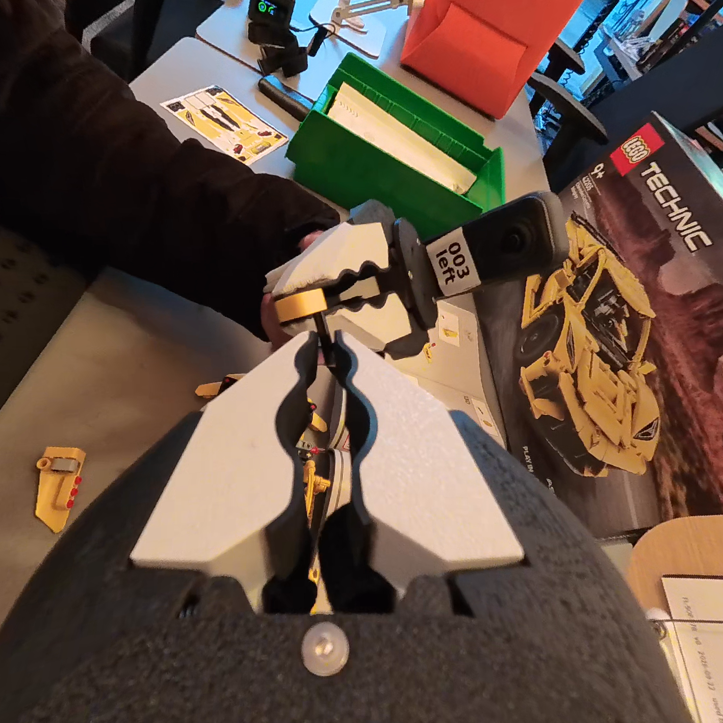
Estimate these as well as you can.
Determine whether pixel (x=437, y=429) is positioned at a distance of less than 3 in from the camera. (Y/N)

N

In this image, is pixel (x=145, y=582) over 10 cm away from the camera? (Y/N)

N

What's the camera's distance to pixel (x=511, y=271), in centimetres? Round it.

25 cm, roughly.

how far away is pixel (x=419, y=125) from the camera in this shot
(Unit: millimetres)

Pixel (x=419, y=125) sits about 653 mm away.

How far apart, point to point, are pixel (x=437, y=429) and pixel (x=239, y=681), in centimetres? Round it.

Straight line: 6 cm.

